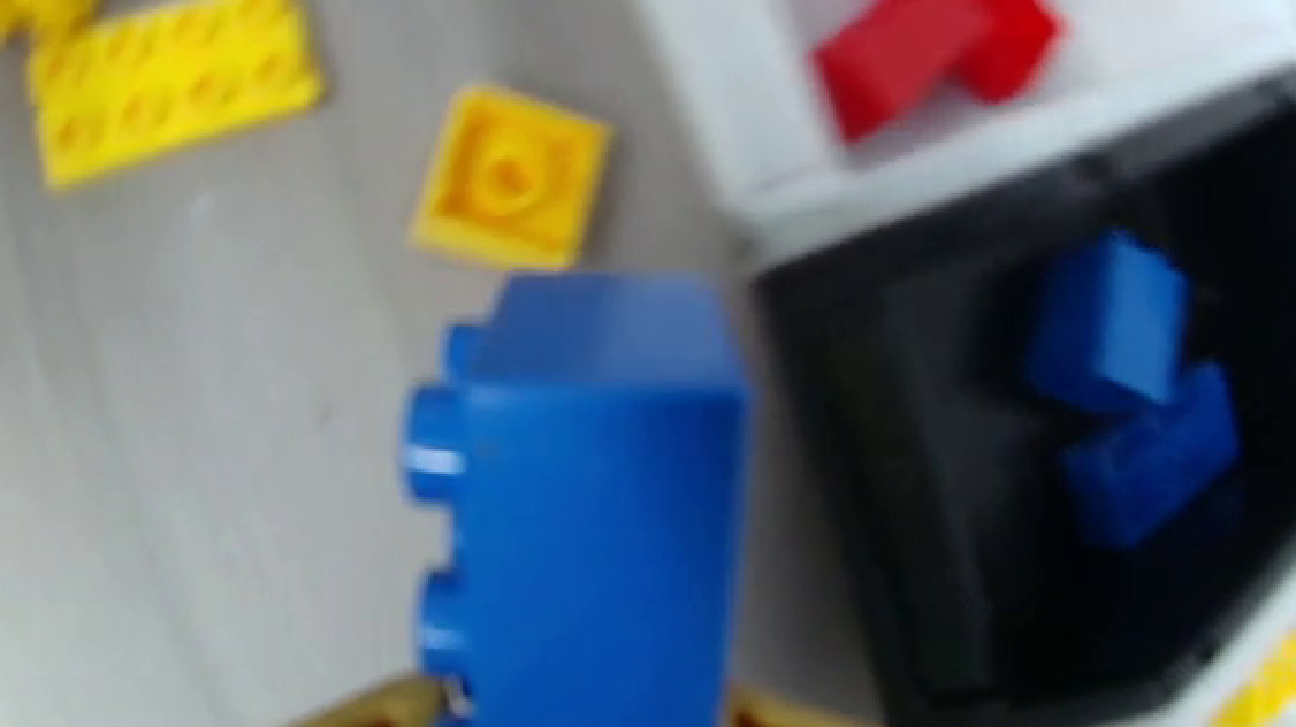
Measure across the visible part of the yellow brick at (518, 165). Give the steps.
Real size ~ 3.5 cm
Endpoints: (489, 260), (538, 101)
Size in the image = sqrt((538 - 489)**2 + (260 - 101)**2) = 166 px
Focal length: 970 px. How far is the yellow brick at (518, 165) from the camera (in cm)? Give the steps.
Distance = focal length * real size / size in the image = 970 * 3.5 / 166 = 20.5 cm
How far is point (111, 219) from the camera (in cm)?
19.6
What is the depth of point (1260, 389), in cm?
24.2
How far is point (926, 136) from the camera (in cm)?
25.4
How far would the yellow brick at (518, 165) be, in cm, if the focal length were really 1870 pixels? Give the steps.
Distance = focal length * real size / size in the image = 1870 * 3.5 / 166 = 39.4 cm
